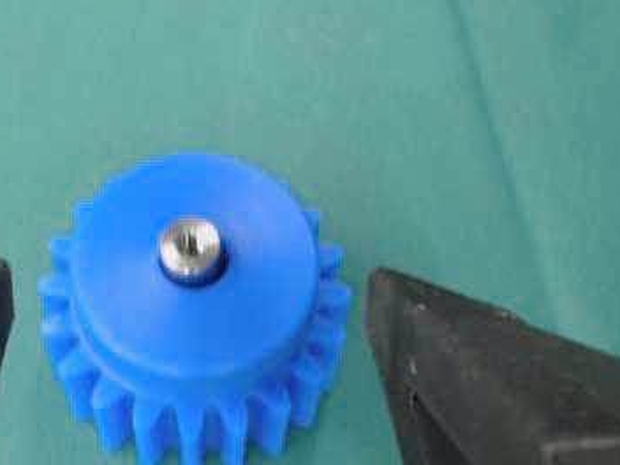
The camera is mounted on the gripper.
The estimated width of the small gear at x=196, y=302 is 0.064 m.
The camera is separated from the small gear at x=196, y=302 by 0.219 m.
